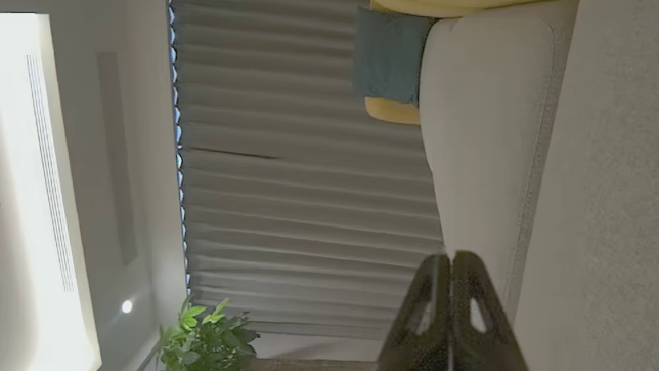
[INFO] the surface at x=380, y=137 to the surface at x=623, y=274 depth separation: 358 cm.
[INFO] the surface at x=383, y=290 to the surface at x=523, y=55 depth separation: 353 cm.
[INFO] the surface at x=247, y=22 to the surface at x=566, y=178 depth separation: 337 cm.
